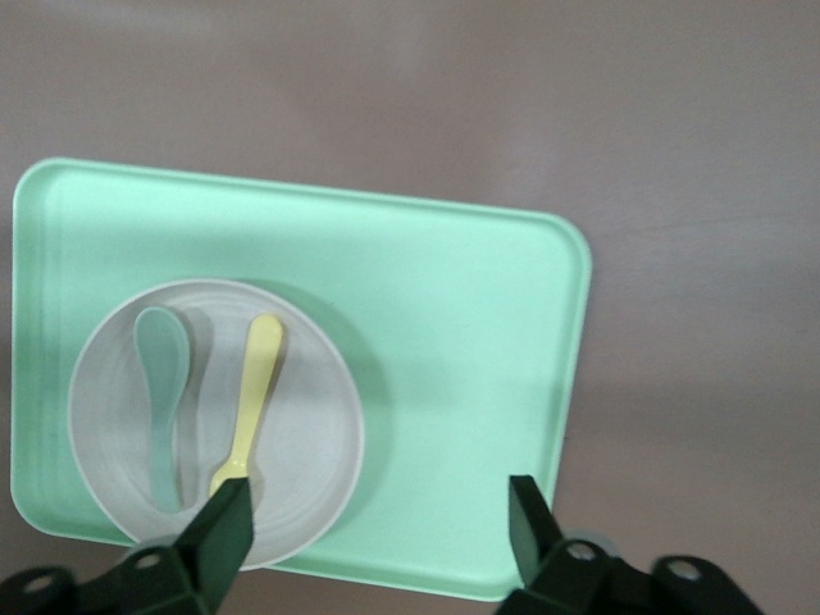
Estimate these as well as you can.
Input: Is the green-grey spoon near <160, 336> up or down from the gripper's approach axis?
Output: up
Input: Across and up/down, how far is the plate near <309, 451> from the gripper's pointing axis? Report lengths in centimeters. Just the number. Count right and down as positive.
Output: -6.0, 5.9
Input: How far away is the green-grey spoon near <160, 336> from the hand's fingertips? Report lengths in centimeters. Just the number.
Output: 23.8
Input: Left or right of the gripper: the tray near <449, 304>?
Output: right
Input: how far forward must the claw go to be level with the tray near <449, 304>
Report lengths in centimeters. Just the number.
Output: 16.8
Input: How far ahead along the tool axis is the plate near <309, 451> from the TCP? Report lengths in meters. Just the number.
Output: 0.175
